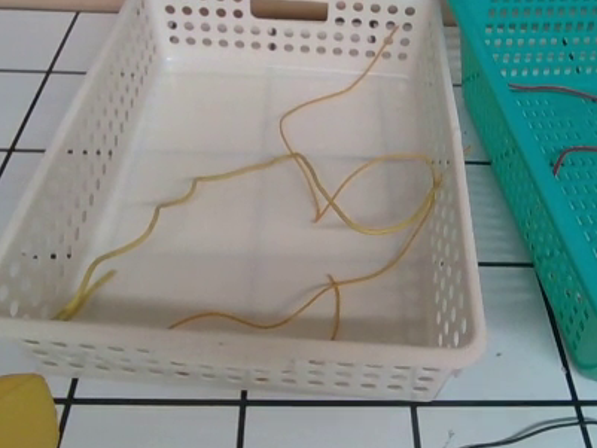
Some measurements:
Depth estimate for point <381, 420>, please. Measure in metres. Tell me briefly.
Point <381, 420> lies at roughly 0.343 metres from the camera.
Distance of the teal basket at pixel <533, 188> from camera < 0.57 metres? (yes/no)
Yes.
Under 0.25 metres from the camera, point <192, 320>? (yes/no)
No.
Say the depth of point <116, 79>. Measure in metres. Tell me briefly.
The range from the camera to point <116, 79> is 0.447 metres.
please estimate depth for point <165, 27>
Measure in metres. Tell me briefly.
Along the camera's viewing axis, point <165, 27> is 0.525 metres out.
